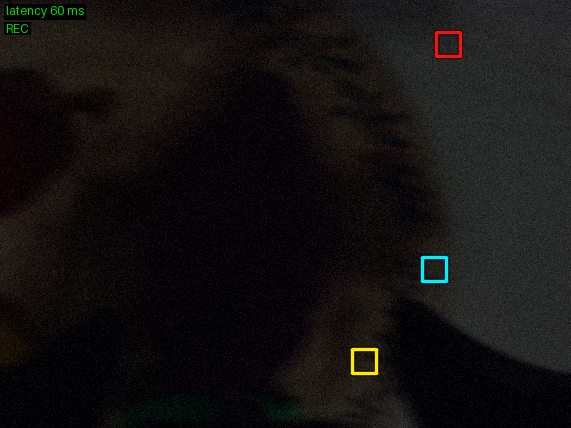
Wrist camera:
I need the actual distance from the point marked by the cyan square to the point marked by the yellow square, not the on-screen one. 55 mm
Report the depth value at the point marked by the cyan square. 196 mm
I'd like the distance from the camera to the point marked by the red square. 179 mm
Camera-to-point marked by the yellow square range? 201 mm
